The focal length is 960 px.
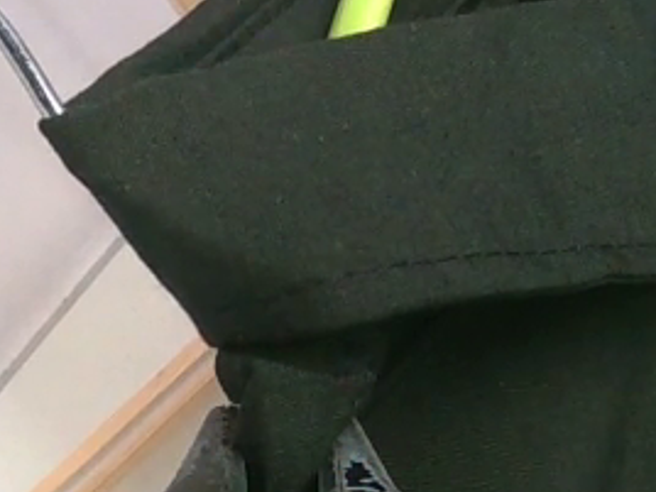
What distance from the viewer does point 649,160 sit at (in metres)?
0.143

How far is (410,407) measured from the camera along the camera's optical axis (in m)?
0.148

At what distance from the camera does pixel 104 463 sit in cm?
66.3

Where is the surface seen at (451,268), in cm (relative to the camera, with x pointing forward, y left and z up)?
(12.2, -1.6, -0.3)

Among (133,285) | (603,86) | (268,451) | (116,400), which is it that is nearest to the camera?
(268,451)

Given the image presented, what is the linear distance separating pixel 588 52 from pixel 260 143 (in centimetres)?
5.5

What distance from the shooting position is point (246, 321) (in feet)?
0.386

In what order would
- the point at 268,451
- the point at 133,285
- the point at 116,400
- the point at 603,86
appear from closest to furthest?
the point at 268,451 < the point at 603,86 < the point at 116,400 < the point at 133,285

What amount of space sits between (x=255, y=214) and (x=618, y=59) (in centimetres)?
6.5

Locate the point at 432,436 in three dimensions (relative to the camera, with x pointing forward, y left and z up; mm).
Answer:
(148, -16, -30)

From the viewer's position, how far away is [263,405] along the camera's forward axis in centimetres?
11.5

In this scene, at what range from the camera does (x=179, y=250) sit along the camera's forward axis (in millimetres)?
118

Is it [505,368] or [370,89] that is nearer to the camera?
[370,89]

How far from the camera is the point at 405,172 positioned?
0.409 ft

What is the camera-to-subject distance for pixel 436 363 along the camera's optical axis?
153 mm

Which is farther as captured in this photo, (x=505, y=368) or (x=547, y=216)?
(x=505, y=368)

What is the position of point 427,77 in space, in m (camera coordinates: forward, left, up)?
(0.131, -0.013, 0.023)

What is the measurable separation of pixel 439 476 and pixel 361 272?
0.145ft

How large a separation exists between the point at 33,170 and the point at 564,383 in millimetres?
708

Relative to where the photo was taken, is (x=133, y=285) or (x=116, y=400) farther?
(x=133, y=285)

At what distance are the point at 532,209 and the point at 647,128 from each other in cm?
2.9

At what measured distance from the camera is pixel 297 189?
0.120 meters

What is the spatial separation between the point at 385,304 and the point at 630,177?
47mm
